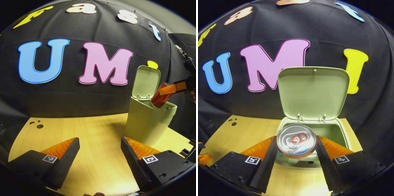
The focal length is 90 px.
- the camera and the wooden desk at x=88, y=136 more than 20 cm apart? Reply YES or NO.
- YES.
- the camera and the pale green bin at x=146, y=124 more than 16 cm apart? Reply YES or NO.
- YES.
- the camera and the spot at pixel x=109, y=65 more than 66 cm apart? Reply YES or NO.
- NO.
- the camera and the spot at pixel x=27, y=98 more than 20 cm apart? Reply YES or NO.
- YES.
